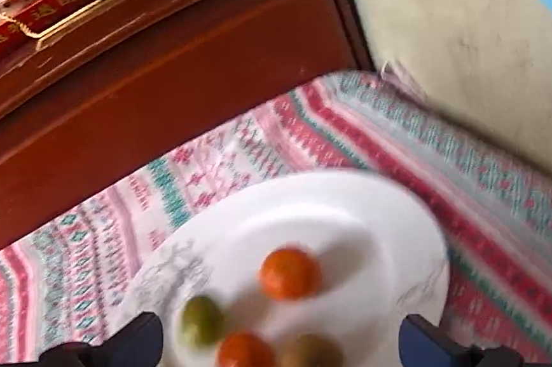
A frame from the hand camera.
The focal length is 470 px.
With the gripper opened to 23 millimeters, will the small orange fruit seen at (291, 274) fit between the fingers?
No
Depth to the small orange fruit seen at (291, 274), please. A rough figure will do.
253 millimeters
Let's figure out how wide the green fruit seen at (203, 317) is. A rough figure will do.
24 millimeters
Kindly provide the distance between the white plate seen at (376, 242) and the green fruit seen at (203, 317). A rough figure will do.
108 millimeters
